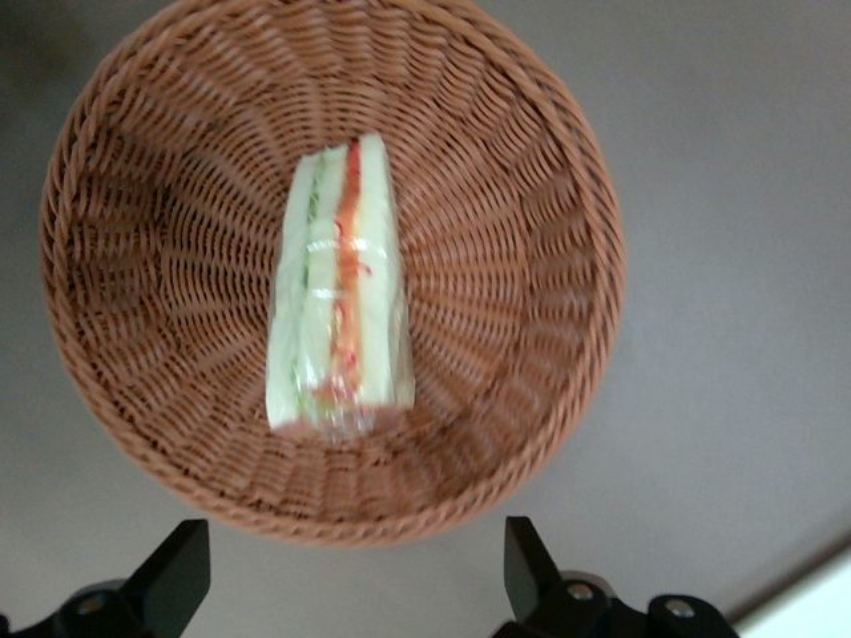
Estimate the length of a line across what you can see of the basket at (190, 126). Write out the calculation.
Actual span ≈ 29.1 cm
Opposite edges: (43, 273), (622, 273)
Apparent span = 622 - 43 = 579 px
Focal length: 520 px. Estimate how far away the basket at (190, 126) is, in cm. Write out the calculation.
Distance = focal length × actual span / apparent span = 520 × 29.1 / 579 = 26.1 cm
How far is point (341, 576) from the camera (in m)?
0.358
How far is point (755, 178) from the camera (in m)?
0.301
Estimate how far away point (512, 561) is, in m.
0.135
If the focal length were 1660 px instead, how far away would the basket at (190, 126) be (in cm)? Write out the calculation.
Distance = focal length × actual span / apparent span = 1660 × 29.1 / 579 = 83.4 cm
